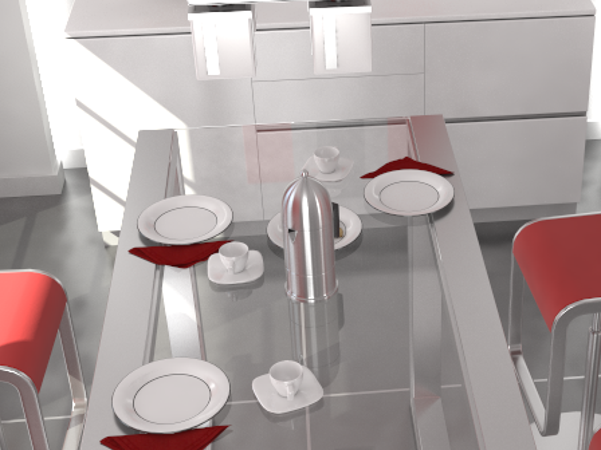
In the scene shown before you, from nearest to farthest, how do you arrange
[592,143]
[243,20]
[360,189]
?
[243,20] < [360,189] < [592,143]

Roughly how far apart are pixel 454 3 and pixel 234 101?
841 millimetres

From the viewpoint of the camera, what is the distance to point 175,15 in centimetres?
415

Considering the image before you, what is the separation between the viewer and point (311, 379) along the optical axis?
2251 millimetres

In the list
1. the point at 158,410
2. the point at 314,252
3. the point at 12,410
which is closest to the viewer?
the point at 158,410

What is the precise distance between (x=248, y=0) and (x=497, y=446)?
881 mm

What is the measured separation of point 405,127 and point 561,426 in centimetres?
109

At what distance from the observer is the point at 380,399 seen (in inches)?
86.8

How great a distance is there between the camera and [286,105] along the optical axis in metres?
4.22

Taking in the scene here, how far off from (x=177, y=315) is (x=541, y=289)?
1.00 m

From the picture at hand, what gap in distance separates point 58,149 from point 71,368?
194cm

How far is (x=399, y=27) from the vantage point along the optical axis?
13.4ft

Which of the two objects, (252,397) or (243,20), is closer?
(243,20)

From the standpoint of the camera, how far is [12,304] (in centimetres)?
299

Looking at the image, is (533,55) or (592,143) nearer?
(533,55)

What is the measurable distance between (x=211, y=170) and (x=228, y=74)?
0.92 meters

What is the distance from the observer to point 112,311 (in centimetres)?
250

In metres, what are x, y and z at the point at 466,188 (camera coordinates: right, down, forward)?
(0.62, -0.14, 4.42)

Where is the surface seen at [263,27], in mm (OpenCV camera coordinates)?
(-121, -667, 4065)

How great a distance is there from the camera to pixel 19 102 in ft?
15.5

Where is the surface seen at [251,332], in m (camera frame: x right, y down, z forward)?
(-0.10, 0.22, 2.41)

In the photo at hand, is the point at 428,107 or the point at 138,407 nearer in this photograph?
the point at 138,407

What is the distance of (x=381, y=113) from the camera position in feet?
13.9
